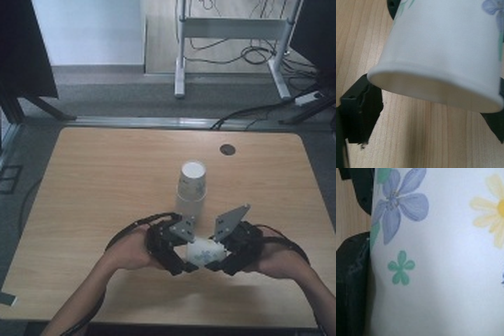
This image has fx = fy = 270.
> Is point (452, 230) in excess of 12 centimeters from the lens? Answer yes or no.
no
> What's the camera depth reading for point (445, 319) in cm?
About 6.9 centimeters from the camera.
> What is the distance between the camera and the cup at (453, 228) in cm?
Around 7.1 centimeters.
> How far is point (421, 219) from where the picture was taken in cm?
About 7.3 centimeters from the camera.
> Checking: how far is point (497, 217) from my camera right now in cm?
The camera is 7.3 centimeters from point (497, 217).
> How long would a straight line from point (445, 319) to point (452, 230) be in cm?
Straight line: 2.3 centimeters.
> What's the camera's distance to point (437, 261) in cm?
7.1 centimeters or so.
